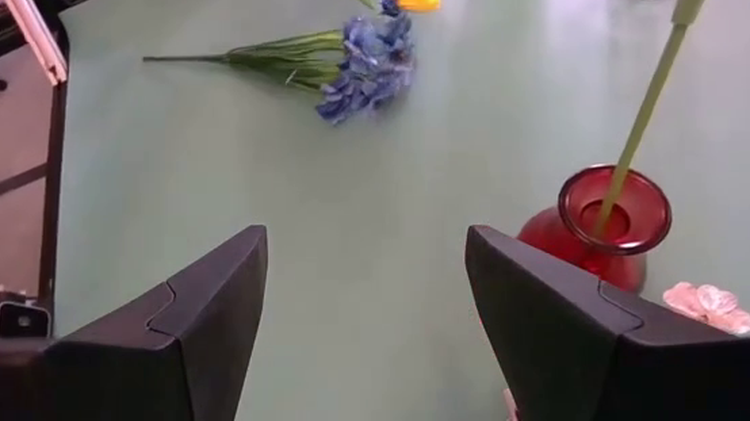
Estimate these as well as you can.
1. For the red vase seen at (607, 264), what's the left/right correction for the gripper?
115 mm to the right
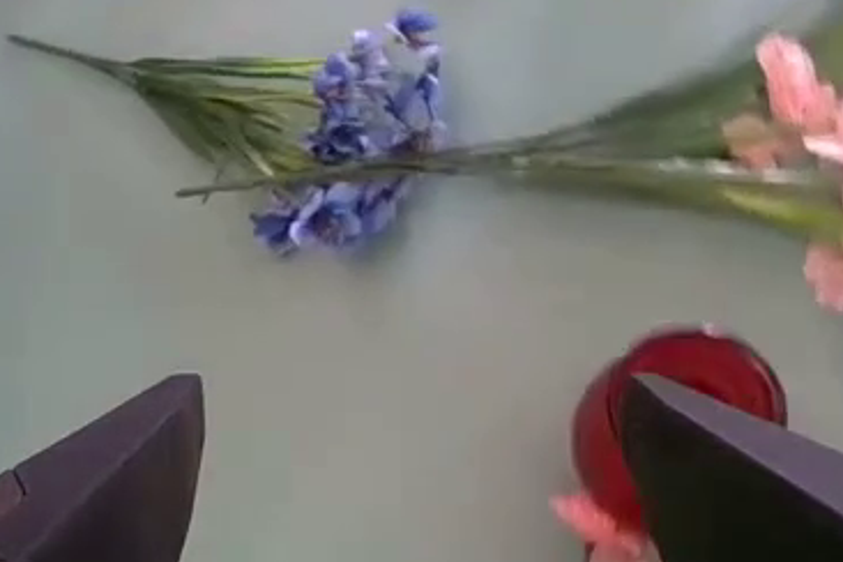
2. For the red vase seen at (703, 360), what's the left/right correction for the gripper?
80 mm to the right
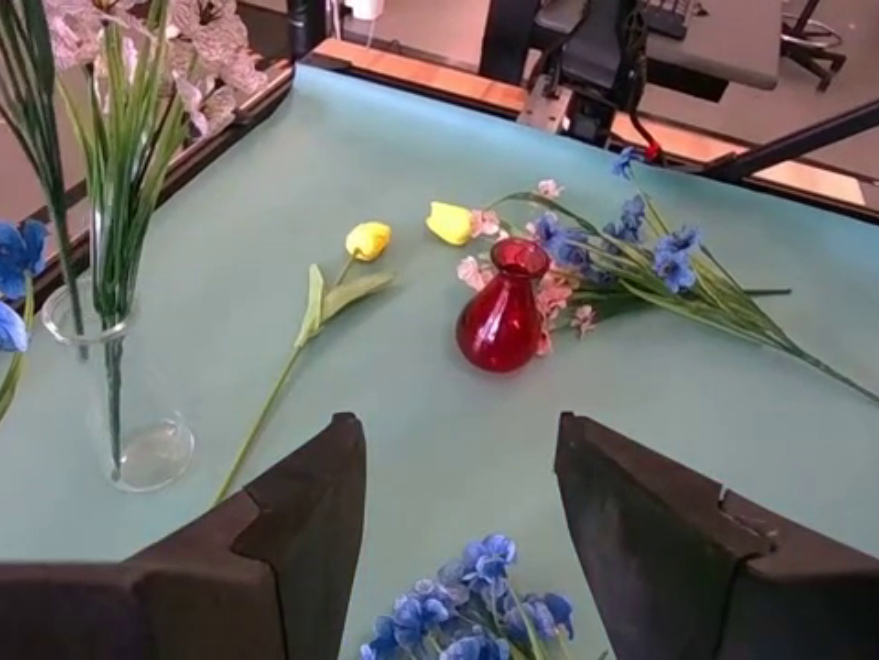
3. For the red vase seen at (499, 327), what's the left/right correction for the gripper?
55 mm to the right
